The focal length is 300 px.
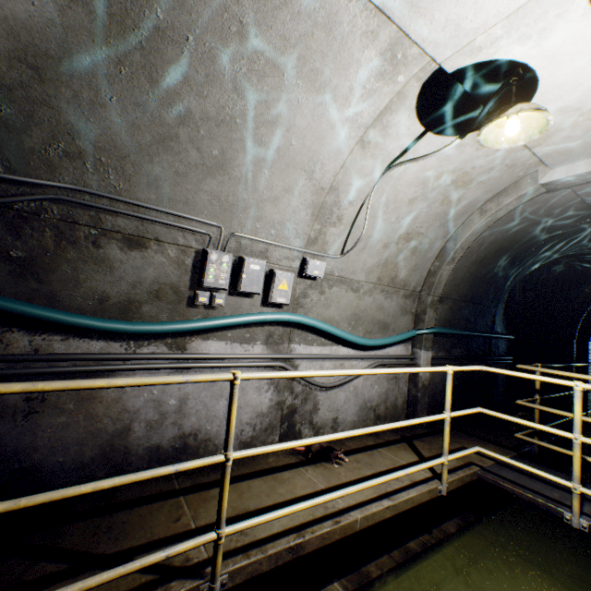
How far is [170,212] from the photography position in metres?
2.74

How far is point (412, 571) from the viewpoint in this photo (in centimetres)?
304

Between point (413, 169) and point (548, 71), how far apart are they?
53.8 inches

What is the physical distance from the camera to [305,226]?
140 inches

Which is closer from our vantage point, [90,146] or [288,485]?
[90,146]

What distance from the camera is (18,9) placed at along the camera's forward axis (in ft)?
5.75

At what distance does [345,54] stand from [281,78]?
0.54m

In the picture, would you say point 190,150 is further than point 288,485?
No

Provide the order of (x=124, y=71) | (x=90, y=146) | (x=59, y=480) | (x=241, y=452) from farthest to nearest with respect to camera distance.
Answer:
(x=59, y=480), (x=90, y=146), (x=124, y=71), (x=241, y=452)

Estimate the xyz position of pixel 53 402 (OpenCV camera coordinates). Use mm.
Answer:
(-2003, 881, 2441)

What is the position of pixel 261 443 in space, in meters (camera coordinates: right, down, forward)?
(-0.41, 1.78, 3.56)

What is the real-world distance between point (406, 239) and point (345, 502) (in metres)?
3.44

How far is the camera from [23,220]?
88.6 inches

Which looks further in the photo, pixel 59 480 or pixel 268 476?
pixel 268 476

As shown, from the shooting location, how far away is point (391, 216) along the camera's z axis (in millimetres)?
4023

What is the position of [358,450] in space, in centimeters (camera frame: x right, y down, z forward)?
(82, 200, 382)

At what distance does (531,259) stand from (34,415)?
8215 mm

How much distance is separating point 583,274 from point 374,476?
8.88 meters

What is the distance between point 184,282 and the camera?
119 inches

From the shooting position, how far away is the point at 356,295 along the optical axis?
433 centimetres

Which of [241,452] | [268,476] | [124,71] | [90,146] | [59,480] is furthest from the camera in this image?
[268,476]

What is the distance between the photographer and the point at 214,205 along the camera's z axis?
117 inches

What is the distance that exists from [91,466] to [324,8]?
13.4ft
